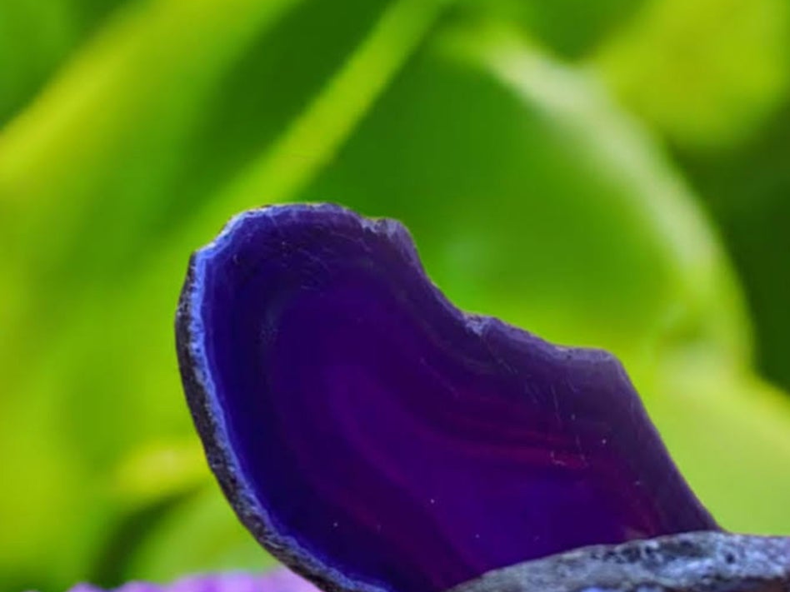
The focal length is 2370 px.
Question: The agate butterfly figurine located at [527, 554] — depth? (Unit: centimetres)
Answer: 26

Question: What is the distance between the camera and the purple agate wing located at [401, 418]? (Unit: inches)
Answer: 10

